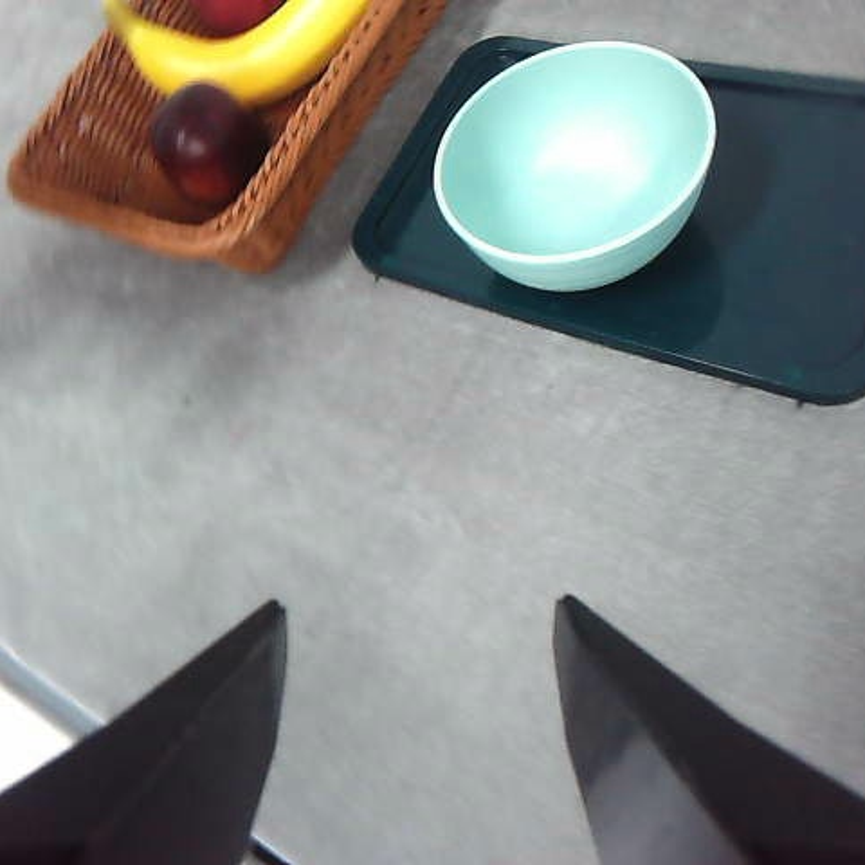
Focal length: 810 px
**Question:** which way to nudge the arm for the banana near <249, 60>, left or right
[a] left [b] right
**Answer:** [a]

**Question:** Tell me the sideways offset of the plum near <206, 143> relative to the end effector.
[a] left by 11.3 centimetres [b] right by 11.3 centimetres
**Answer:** [a]

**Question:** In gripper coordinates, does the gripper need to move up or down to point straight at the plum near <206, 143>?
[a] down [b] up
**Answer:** [b]

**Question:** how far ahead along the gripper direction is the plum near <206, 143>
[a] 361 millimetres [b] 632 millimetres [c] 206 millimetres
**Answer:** [a]

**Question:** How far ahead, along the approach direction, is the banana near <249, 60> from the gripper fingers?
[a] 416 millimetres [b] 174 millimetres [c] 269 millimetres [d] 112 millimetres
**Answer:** [a]

